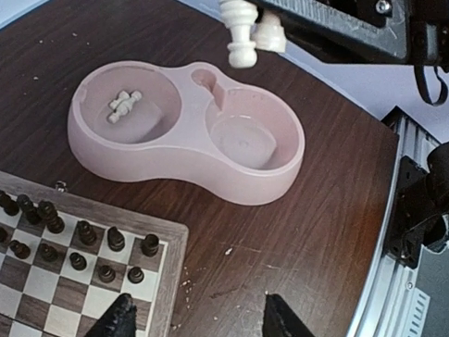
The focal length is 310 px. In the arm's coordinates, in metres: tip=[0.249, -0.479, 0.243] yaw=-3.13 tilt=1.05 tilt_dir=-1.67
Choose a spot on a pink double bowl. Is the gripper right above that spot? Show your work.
Pink double bowl: pixel (235, 148)
Spot straight below the gripper: (158, 328)
Offset right in the image: about 0.088 m
Offset up in the image: about 0.222 m
Image right, in the arm's axes = (cos(yaw), sin(yaw)) = (cos(-3.13), sin(-3.13)) = (-1.000, -0.012)
Image up, in the arm's axes = (-sin(yaw), cos(yaw)) = (0.012, -1.000)
Move = offset right * image right + offset up * image up = 0.088 * (-1.000, -0.012) + 0.222 * (0.012, -1.000) = (-0.085, -0.223) m
Target = tip + move = (0.249, -0.479) + (-0.085, -0.223) = (0.164, -0.702) m
Distance to move = sqrt((-0.085)^2 + (-0.223)^2) = 0.239 m
Lined up (within 0.02 m)? 0.239 >= 0.02, so no
